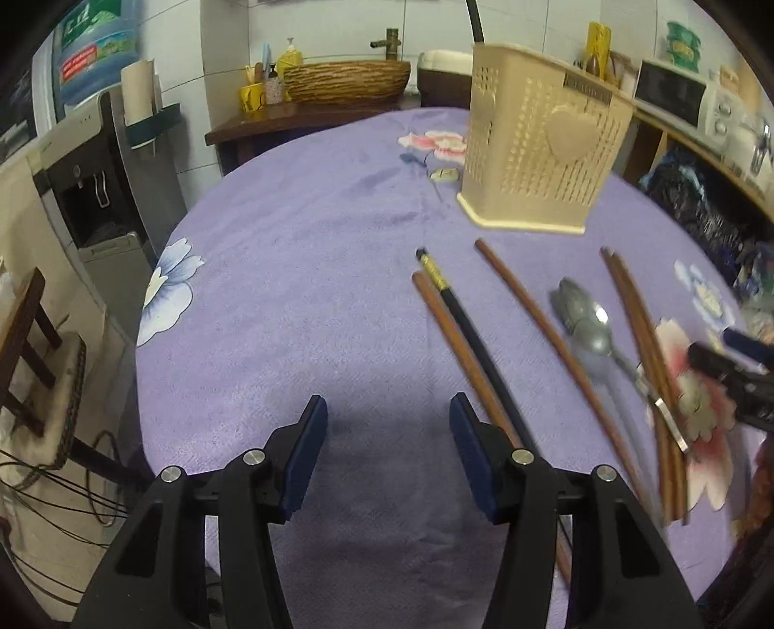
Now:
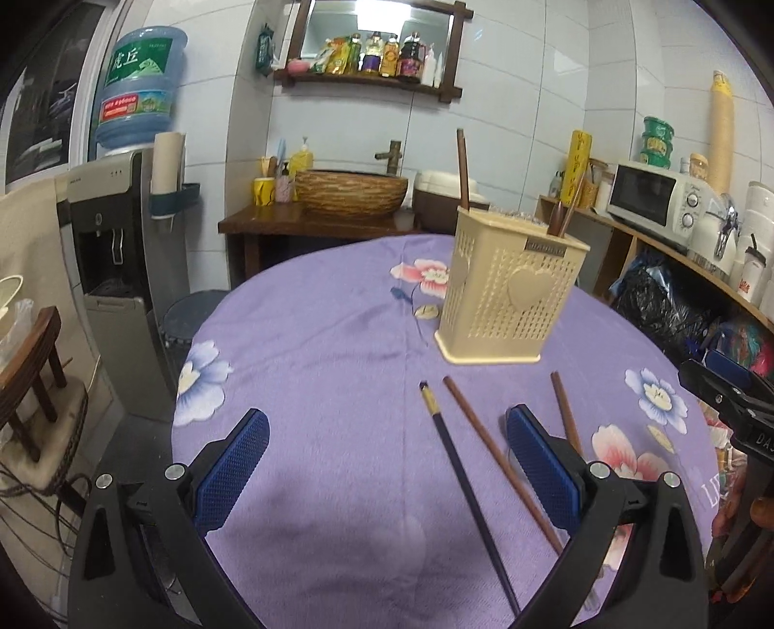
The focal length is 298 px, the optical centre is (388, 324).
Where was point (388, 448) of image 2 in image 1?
[407, 332]
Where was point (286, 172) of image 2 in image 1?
[274, 74]
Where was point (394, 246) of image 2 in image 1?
[400, 119]
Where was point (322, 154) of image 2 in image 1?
[312, 53]
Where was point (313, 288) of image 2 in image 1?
[307, 163]
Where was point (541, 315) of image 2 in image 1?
[586, 173]
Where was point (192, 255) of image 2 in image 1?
[184, 175]
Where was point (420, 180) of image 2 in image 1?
[423, 60]
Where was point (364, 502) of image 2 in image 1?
[375, 417]
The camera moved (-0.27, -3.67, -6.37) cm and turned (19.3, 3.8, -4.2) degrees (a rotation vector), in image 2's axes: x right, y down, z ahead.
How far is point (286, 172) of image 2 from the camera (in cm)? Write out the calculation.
Same point in image 1: (274, 74)
Lens distortion: too large to triangulate
Depth by eye ≈ 99.8 cm
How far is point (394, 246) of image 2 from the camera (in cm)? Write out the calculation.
Same point in image 1: (400, 119)
Lens distortion: too large to triangulate
Depth by eye ≈ 59.3 cm
